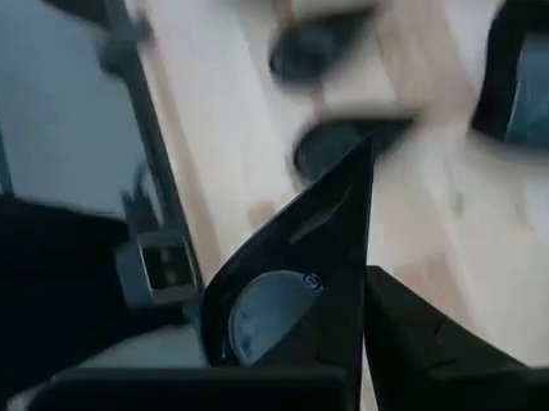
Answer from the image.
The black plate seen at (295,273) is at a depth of 11.1 centimetres.
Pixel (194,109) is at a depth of 34.8 centimetres.
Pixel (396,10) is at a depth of 26.9 centimetres.
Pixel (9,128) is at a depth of 162.4 centimetres.
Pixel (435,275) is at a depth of 24.6 centimetres.
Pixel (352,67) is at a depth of 28.1 centimetres.
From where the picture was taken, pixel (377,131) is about 26.3 centimetres away.
